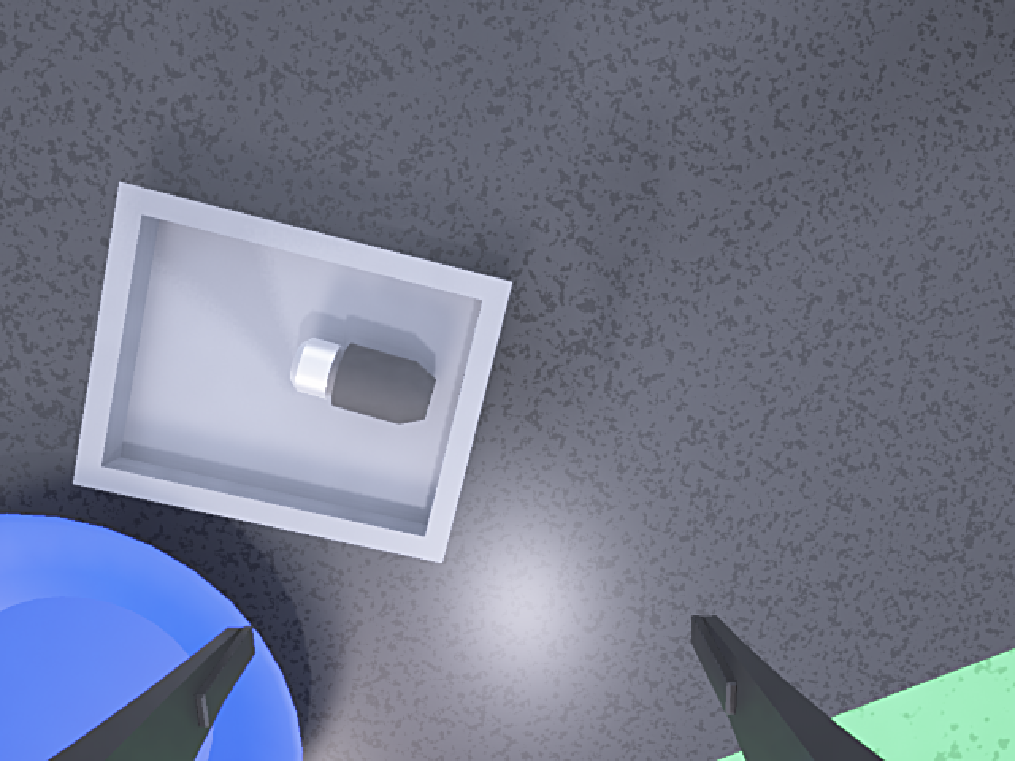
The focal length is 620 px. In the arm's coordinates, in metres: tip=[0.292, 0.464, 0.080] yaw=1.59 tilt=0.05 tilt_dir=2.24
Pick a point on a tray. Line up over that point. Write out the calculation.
Tray: at (230, 392)
Going straight down, the gripper lands at: (475, 502)
Gap right in the image ~ -0.078 m
Gap up in the image ~ 0.043 m
Image right, in the arm's axes = (cos(yaw), sin(yaw)) = (cos(1.59), sin(1.59)) = (-0.019, 1.000)
Image up, in the arm's axes = (-sin(yaw), cos(yaw)) = (-1.000, -0.019)
Move = gap right * image right + gap up * image up = -0.078 * (-0.019, 1.000) + 0.043 * (-1.000, -0.019) = (-0.042, -0.079) m
Goal = tip + move = (0.292, 0.464) + (-0.042, -0.079) = (0.250, 0.385) m
Length of the move = sqrt((-0.042)**2 + (-0.079)**2) = 0.089 m
Lined up to begin with (within 0.02 m)? 0.089 >= 0.02, so no
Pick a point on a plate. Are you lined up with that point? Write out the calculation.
Plate: at (116, 642)
Going straight down, the gripper lands at: (475, 502)
Gap right in the image ~ -0.124 m
Gap up in the image ~ -0.043 m
Image right, in the arm's axes = (cos(yaw), sin(yaw)) = (cos(1.59), sin(1.59)) = (-0.019, 1.000)
Image up, in the arm's axes = (-sin(yaw), cos(yaw)) = (-1.000, -0.019)
Move = gap right * image right + gap up * image up = -0.124 * (-0.019, 1.000) + (-0.043) * (-1.000, -0.019) = (0.045, -0.123) m
Goal = tip + move = (0.292, 0.464) + (0.045, -0.123) = (0.337, 0.341) m
Length of the move = sqrt(0.045**2 + (-0.123)**2) = 0.131 m
Lined up (within 0.02 m)? 0.131 >= 0.02, so no
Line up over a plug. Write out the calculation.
Plug: at (363, 381)
Going straight down, the gripper lands at: (475, 502)
Gap right in the image ~ -0.031 m
Gap up in the image ~ 0.048 m
Image right, in the arm's axes = (cos(yaw), sin(yaw)) = (cos(1.59), sin(1.59)) = (-0.019, 1.000)
Image up, in the arm's axes = (-sin(yaw), cos(yaw)) = (-1.000, -0.019)
Move = gap right * image right + gap up * image up = -0.031 * (-0.019, 1.000) + 0.048 * (-1.000, -0.019) = (-0.047, -0.032) m
Goal = tip + move = (0.292, 0.464) + (-0.047, -0.032) = (0.245, 0.432) m
Length of the move = sqrt((-0.047)**2 + (-0.032)**2) = 0.057 m
Lined up to begin with (within 0.02 m)? 0.057 >= 0.02, so no
